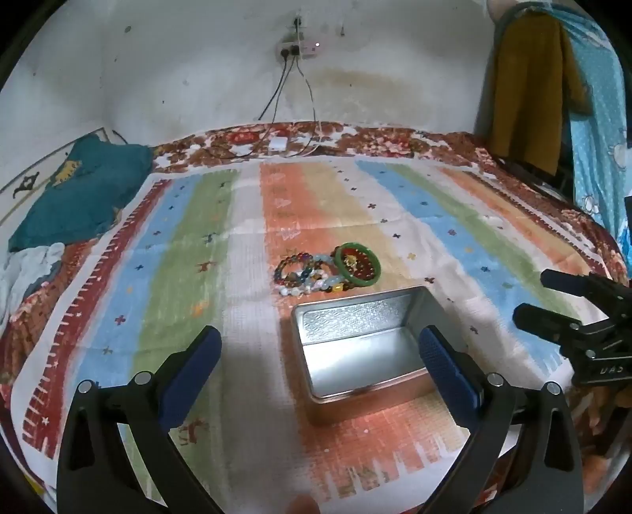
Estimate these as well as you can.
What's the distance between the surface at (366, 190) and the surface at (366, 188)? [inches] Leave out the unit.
0.5
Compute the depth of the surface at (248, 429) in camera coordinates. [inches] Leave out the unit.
6.6
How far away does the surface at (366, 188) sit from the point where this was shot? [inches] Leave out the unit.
23.7
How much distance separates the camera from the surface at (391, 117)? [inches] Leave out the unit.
40.7
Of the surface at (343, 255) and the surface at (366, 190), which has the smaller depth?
surface at (343, 255)
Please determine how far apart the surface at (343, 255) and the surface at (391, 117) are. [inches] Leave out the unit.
40.6
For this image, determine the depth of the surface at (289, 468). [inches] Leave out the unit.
5.6
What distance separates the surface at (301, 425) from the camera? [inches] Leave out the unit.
7.0
